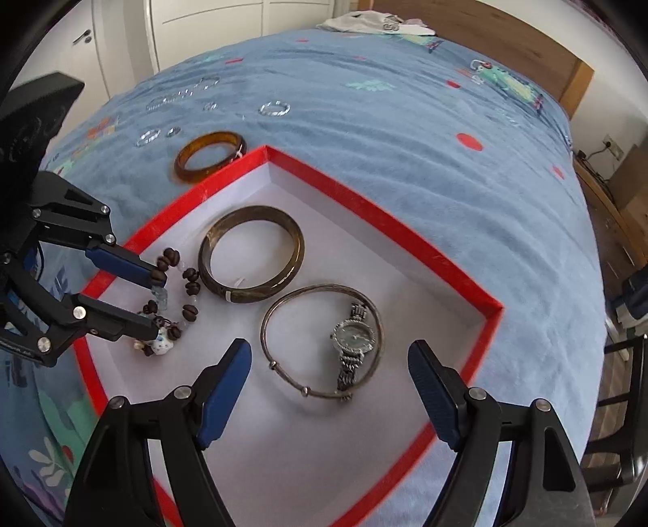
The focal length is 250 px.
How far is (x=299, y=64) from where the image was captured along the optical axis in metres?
0.379

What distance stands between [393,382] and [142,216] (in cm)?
23.5

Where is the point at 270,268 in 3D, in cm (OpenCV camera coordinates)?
(-3.9, -0.5, 16.3)

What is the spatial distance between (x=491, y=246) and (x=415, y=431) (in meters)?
0.160

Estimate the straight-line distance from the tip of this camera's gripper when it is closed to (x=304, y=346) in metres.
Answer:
0.020

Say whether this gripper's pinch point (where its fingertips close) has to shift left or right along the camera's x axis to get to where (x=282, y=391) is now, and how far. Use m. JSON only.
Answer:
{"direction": "left", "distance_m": 0.028}

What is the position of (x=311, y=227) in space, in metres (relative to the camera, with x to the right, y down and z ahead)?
(-0.013, -0.036, 0.179)

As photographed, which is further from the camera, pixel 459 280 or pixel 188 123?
pixel 188 123

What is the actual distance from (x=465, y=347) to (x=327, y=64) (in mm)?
572

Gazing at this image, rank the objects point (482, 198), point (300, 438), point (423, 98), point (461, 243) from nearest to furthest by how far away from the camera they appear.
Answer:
point (300, 438), point (461, 243), point (482, 198), point (423, 98)

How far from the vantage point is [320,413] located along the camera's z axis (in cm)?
12.1

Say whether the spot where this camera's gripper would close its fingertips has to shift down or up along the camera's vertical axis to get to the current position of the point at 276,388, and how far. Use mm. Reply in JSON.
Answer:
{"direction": "down", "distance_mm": 26}

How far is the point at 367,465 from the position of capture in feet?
0.347

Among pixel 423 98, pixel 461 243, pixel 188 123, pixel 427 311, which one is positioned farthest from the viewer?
pixel 423 98

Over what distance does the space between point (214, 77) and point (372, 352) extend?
0.551 meters

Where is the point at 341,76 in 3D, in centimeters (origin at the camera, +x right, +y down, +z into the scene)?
(2.1, -37.3, 35.5)

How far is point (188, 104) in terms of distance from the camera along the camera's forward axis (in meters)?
0.280

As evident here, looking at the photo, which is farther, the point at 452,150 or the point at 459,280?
the point at 452,150

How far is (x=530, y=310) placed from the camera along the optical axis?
0.154m

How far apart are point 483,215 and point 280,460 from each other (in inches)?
9.92

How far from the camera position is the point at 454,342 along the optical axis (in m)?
0.138

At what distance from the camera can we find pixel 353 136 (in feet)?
0.795

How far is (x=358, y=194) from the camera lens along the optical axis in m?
0.148

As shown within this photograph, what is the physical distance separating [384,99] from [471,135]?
14.9 cm

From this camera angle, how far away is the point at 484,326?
123 mm

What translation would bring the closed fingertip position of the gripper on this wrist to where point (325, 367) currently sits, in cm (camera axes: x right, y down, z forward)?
(-0.3, 1.5, 0.6)

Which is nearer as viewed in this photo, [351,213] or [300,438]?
[300,438]
